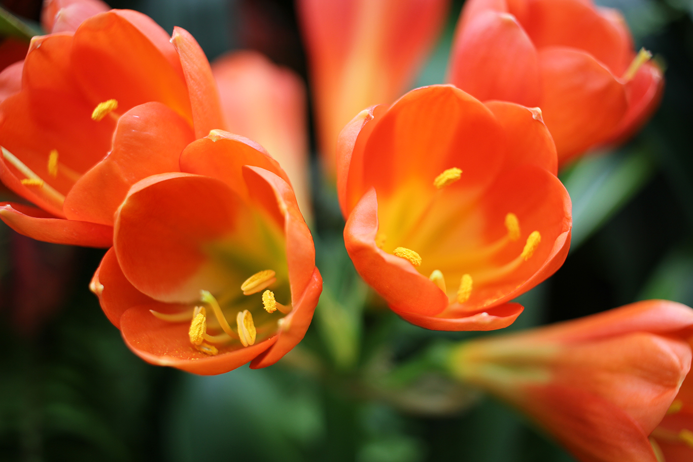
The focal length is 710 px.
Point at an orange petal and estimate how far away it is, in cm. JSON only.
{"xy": [130, 161], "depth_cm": 13.6}
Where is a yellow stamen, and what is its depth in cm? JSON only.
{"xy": [216, 311], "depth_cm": 14.4}
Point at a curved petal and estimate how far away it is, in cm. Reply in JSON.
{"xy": [179, 344], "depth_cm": 14.2}
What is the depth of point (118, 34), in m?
0.145
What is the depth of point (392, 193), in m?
0.165
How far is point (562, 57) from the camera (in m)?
0.163
